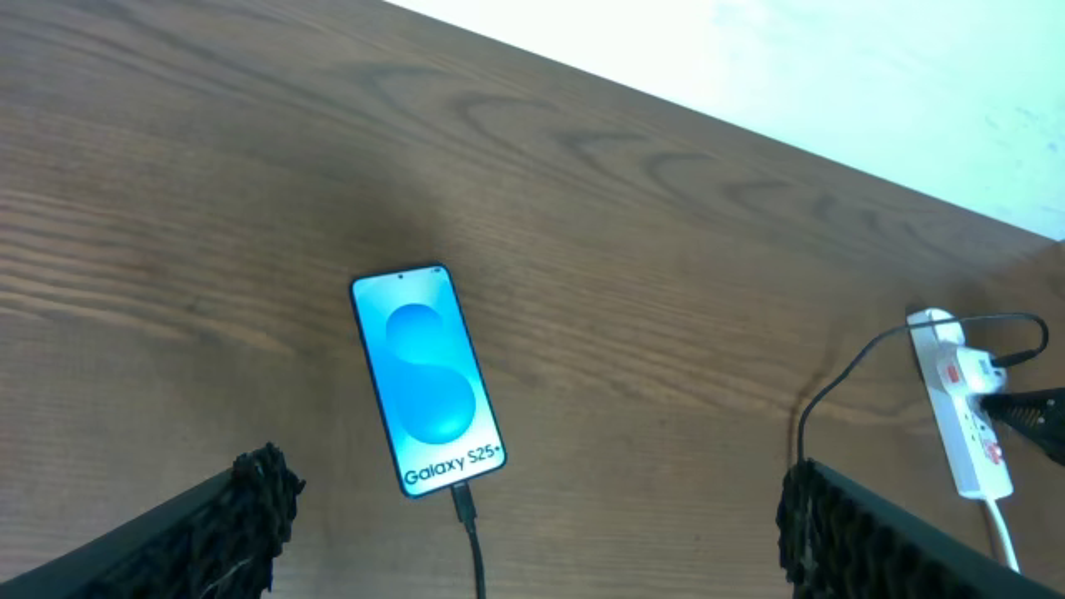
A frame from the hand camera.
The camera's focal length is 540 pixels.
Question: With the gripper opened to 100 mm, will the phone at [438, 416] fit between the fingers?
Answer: Yes

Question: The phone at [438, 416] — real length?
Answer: Roughly 153 mm

